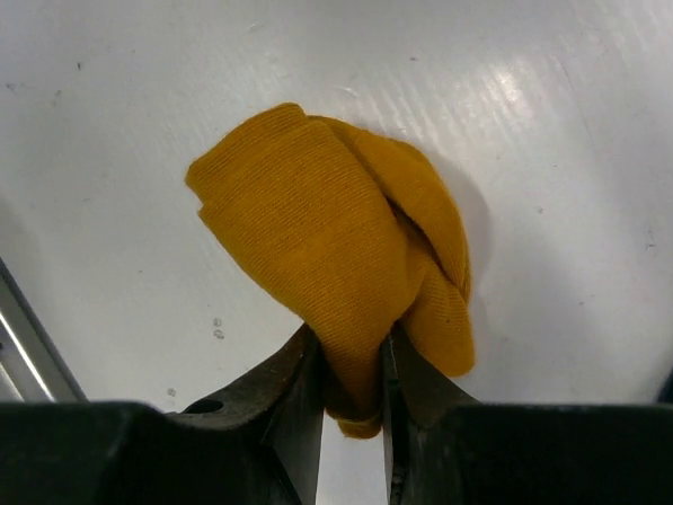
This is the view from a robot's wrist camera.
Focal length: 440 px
[INFO] the mustard sock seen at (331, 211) along-axis offset from the jaw tips: 0.3 inches
[INFO] the mustard sock left-right offset from the gripper axis: Left by 0.2 inches
